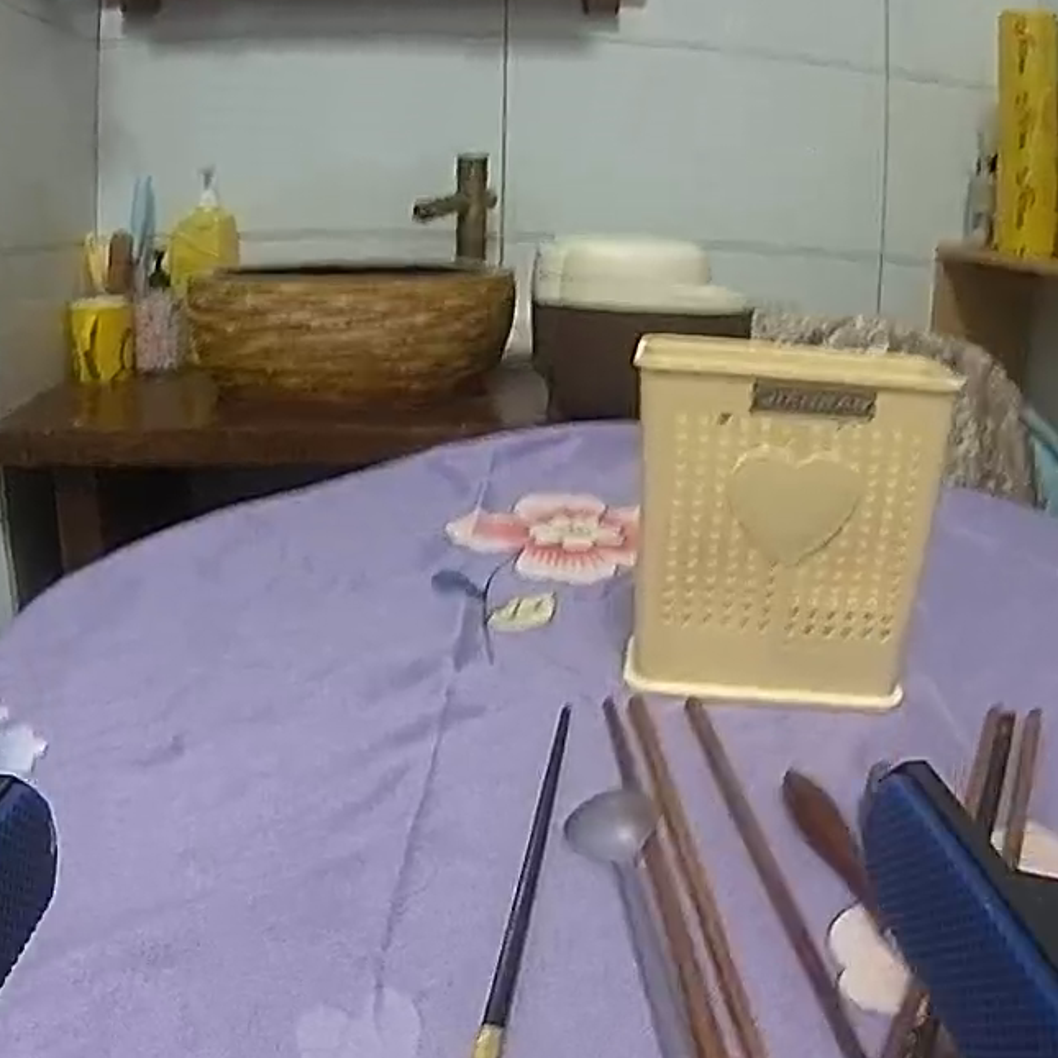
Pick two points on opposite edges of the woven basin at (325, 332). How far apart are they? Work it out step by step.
Physical size: about 14.1 cm
Edge pixels: (350, 264), (350, 401)
Size in the image = 401 - 264 = 137 px
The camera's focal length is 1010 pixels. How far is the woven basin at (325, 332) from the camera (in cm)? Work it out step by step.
Distance = focal length * physical size / size in the image = 1010 * 14.1 / 137 = 103.9 cm
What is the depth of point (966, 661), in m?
0.471
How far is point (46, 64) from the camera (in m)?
1.121
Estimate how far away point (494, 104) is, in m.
1.362
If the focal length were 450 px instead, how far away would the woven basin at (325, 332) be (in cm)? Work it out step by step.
Distance = focal length * physical size / size in the image = 450 * 14.1 / 137 = 46.3 cm
